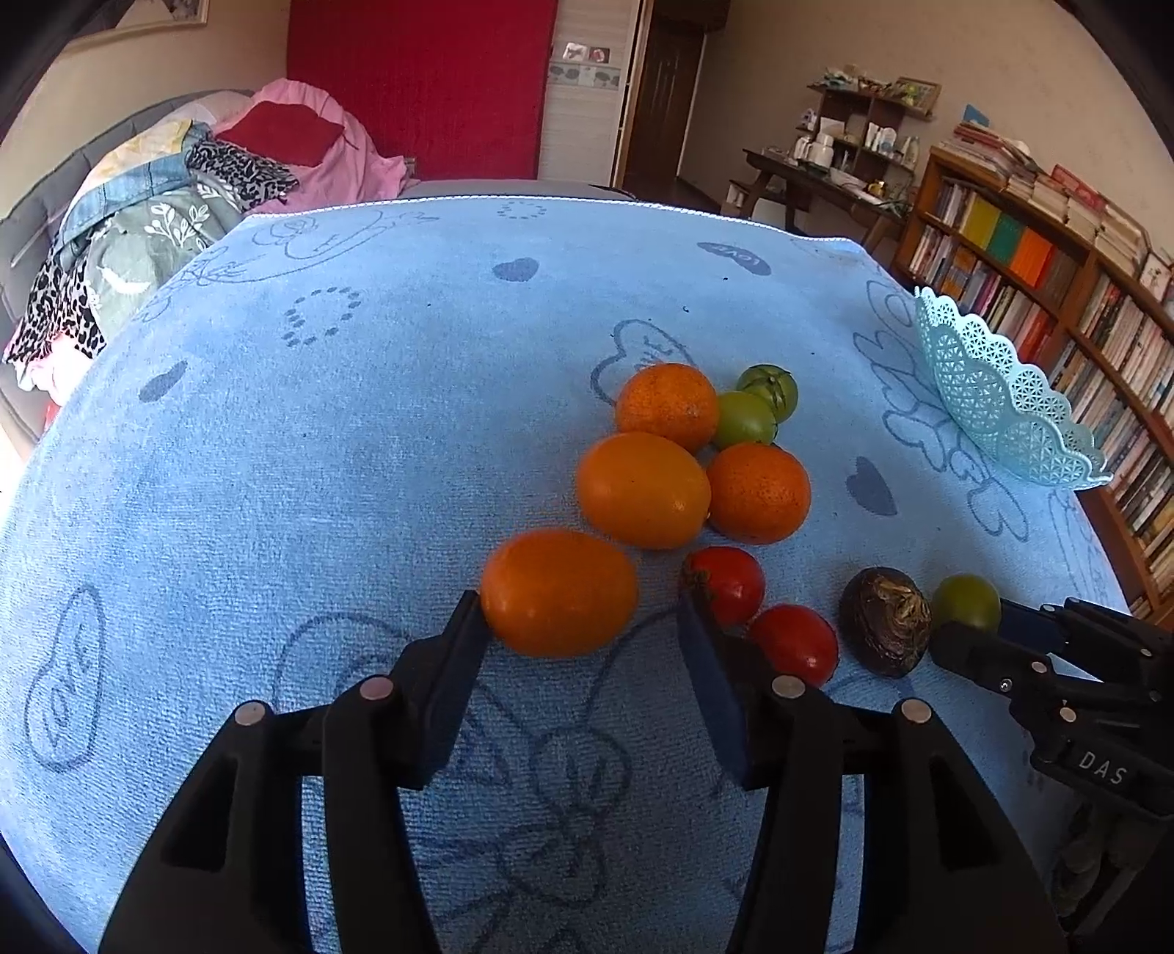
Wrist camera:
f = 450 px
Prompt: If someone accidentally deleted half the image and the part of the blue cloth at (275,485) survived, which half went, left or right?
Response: right

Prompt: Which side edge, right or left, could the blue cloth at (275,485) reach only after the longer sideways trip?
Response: right

